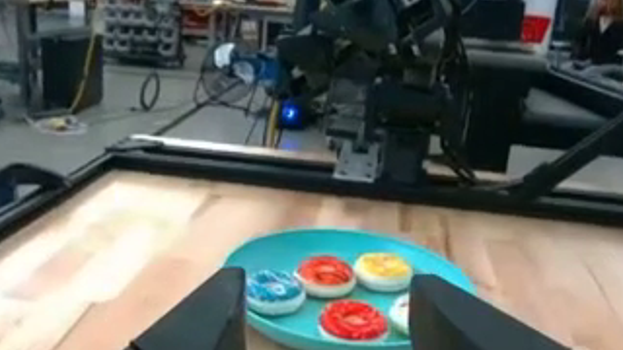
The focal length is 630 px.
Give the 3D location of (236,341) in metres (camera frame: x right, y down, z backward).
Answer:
(-0.010, 0.023, -0.084)

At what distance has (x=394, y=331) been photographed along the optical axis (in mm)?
432

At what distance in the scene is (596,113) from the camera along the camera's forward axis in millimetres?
975

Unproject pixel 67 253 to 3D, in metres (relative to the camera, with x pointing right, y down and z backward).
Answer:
(-0.200, 0.064, -0.504)

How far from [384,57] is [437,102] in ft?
0.329

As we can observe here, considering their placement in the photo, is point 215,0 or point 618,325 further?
point 215,0

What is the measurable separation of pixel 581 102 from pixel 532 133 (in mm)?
104

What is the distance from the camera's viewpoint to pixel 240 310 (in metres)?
0.090

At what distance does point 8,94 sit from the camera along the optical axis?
3.929 metres

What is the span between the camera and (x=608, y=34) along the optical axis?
387.7cm

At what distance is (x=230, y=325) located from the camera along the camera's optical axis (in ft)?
0.271

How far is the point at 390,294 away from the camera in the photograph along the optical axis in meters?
0.487

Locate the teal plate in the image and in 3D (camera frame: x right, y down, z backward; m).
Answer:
(300,337), at (-0.007, 0.103, -0.396)

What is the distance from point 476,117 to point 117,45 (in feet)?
13.357

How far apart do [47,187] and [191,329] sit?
1.933 feet

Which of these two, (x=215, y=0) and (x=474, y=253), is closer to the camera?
(x=474, y=253)

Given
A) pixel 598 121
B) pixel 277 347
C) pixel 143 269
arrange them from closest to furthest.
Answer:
pixel 277 347 → pixel 143 269 → pixel 598 121

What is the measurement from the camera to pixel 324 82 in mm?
648
